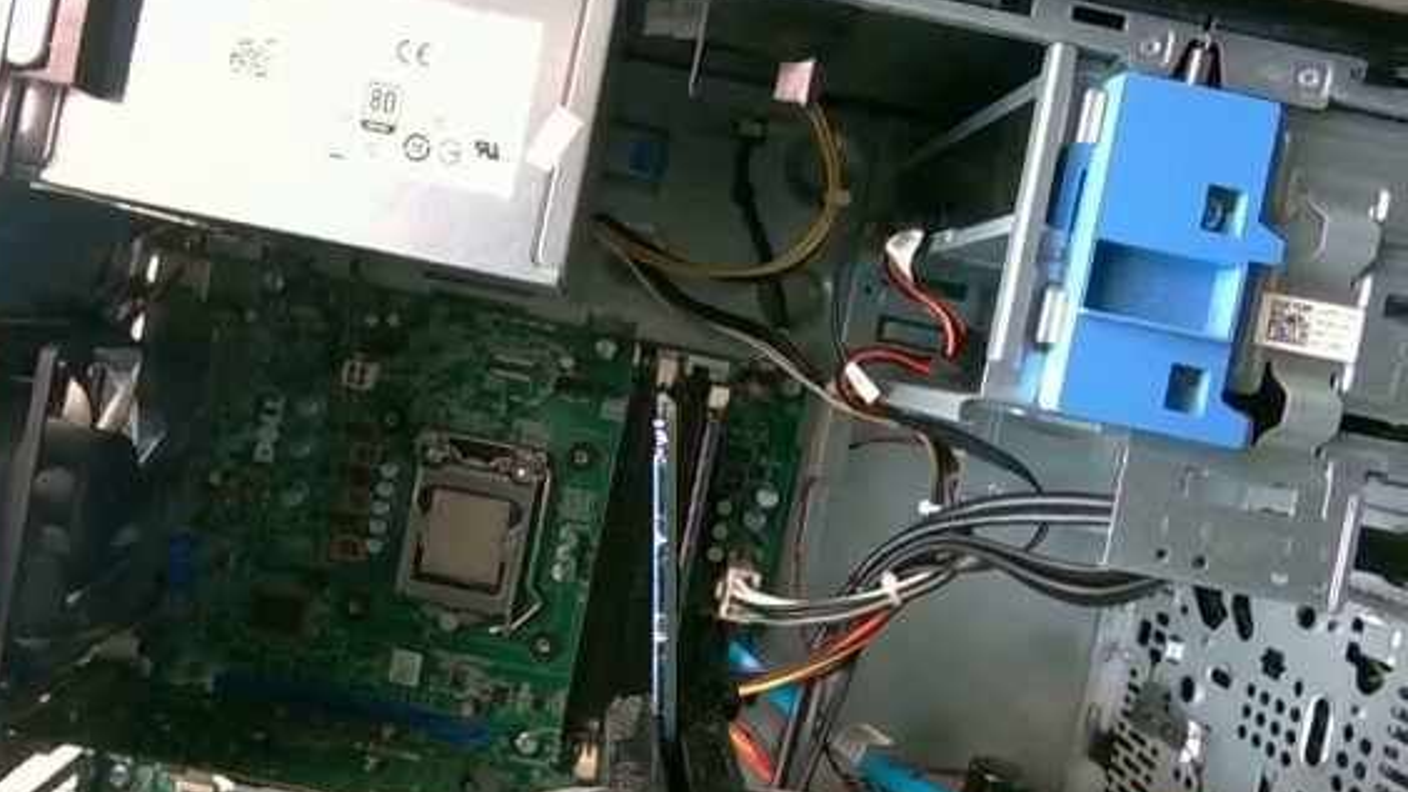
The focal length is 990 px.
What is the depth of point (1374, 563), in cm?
25.8
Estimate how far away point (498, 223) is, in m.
0.241
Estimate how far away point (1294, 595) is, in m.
0.237
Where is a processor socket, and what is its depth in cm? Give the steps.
Location: (478, 505)
Endpoints: (457, 610), (487, 440)
Size in the image = sqrt((487 - 457)^2 + (610 - 440)^2) = 173 px
True size ≈ 6.6 cm
Depth = focal length * true size / size in the image = 990 * 6.6 / 173 = 37.8 cm
